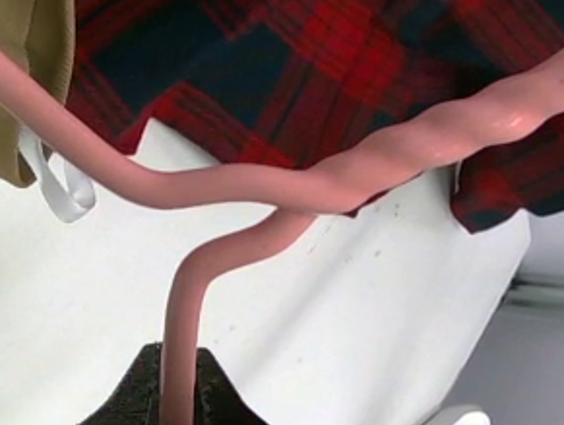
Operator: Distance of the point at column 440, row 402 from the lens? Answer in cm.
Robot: About 60.5 cm.
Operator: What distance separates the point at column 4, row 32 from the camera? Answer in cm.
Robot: About 18.3 cm.
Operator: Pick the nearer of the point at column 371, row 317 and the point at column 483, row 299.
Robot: The point at column 371, row 317.
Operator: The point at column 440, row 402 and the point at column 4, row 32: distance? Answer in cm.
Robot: About 50.2 cm.
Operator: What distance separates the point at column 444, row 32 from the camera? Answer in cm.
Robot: About 43.4 cm.
